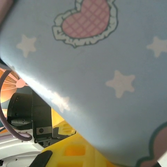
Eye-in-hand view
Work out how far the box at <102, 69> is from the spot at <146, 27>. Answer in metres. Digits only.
0.019
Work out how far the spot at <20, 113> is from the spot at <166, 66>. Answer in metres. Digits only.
0.274
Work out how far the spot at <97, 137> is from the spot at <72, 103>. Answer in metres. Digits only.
0.016
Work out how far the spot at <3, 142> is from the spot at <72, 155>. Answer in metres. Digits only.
0.363
